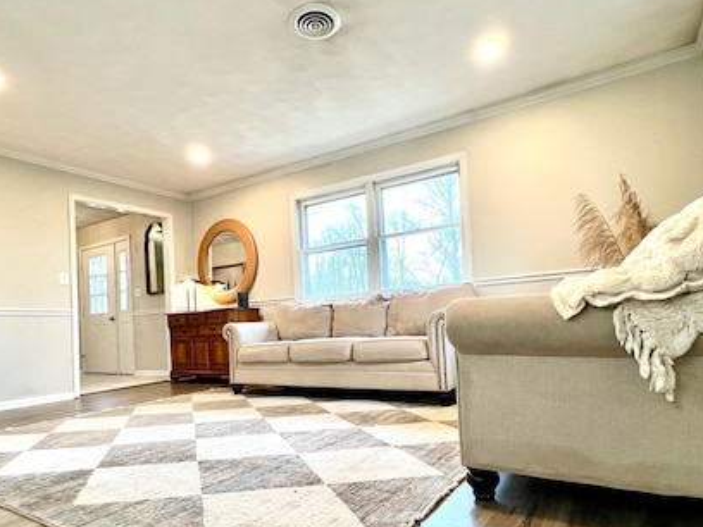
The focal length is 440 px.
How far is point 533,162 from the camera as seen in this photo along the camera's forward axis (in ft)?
11.8

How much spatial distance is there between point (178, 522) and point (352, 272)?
3.34 m

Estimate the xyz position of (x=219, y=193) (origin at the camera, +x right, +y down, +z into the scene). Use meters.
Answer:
(-1.58, -0.79, 5.40)

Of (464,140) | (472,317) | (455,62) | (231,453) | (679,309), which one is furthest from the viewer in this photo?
(464,140)

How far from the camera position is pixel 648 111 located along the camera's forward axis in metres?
3.23

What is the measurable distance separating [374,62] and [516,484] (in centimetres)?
269

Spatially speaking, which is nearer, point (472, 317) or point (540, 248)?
point (472, 317)

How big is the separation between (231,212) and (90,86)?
2.22 metres

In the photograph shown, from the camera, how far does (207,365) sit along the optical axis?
4.51 meters

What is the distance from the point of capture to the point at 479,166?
3.84 m

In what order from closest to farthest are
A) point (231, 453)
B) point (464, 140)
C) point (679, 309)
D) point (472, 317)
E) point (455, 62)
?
point (679, 309) → point (472, 317) → point (231, 453) → point (455, 62) → point (464, 140)

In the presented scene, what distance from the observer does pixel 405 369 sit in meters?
3.00

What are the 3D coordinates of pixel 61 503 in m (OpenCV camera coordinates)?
(-0.99, 0.82, 1.40)

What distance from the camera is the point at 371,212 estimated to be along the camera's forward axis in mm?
4350

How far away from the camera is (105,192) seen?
15.8 feet

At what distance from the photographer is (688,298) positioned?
1040 mm

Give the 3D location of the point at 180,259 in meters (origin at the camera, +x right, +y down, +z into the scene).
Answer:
(-2.11, -0.01, 5.43)

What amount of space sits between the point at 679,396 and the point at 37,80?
3821mm

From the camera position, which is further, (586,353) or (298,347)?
(298,347)

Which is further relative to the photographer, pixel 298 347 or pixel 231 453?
pixel 298 347

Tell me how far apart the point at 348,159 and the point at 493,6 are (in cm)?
214

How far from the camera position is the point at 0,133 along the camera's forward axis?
376 centimetres

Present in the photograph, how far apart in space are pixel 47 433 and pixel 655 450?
117 inches
